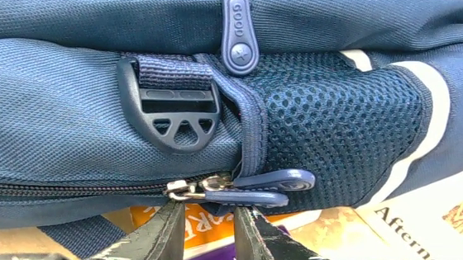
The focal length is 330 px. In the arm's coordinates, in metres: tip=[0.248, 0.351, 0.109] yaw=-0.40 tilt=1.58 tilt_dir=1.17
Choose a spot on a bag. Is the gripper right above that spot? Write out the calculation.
Bag: pixel (102, 82)
Going straight down, the gripper lands at: (208, 201)
Gap right in the picture ≈ -0.035 m
Gap up in the picture ≈ 0.009 m
Picture right, in the arm's axes = (cos(yaw), sin(yaw)) = (cos(-0.40), sin(-0.40)) = (0.921, -0.389)
Picture up, in the arm's axes = (-sin(yaw), cos(yaw)) = (0.389, 0.921)
Move = gap right × picture right + gap up × picture up = -0.035 × (0.921, -0.389) + 0.009 × (0.389, 0.921) = (-0.029, 0.022) m
New position = tip + move = (0.248, 0.351) + (-0.029, 0.022) = (0.219, 0.373) m
Length of the move = √((-0.029)² + 0.022²) = 0.036 m
Lined up (within 0.02 m)? 0.036 ≥ 0.02, so no
